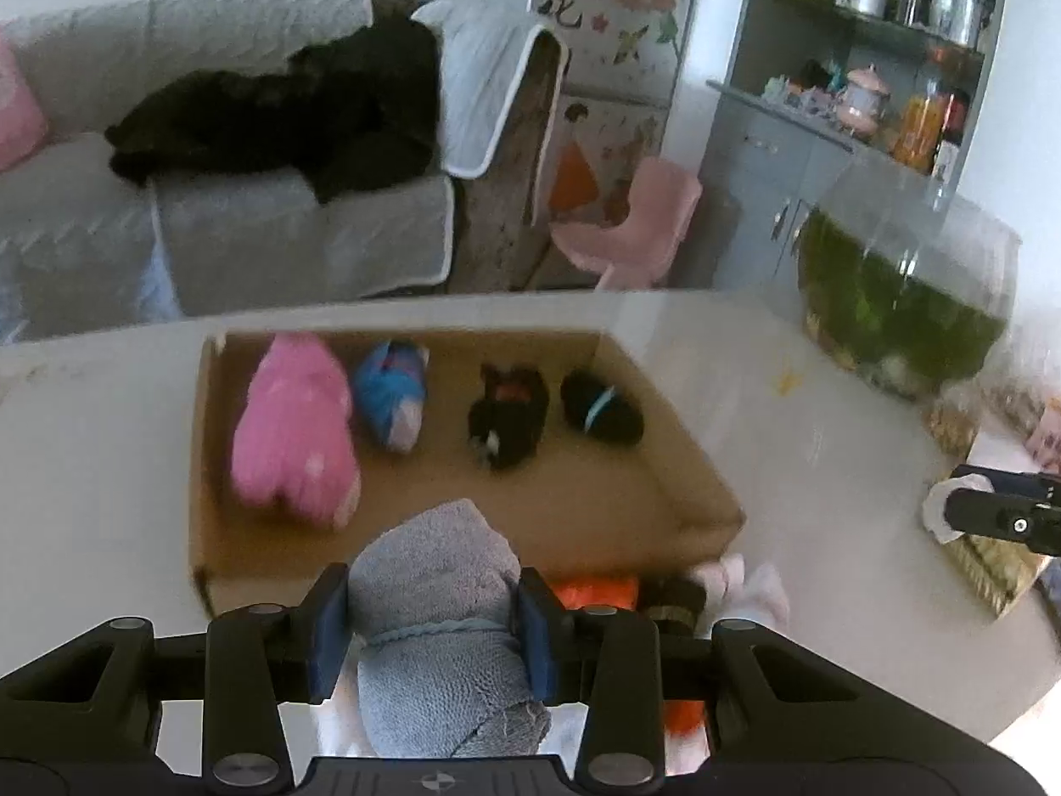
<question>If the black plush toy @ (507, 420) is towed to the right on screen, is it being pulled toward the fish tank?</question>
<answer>yes</answer>
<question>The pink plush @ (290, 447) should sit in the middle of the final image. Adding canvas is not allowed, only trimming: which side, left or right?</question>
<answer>right</answer>
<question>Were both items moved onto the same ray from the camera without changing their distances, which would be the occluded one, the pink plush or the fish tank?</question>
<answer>the fish tank</answer>
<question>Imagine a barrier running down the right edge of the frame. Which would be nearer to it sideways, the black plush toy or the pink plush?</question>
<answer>the black plush toy</answer>
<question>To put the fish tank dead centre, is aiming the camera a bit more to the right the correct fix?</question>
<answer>yes</answer>
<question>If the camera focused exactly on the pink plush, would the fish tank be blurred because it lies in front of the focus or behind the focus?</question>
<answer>behind the focus</answer>
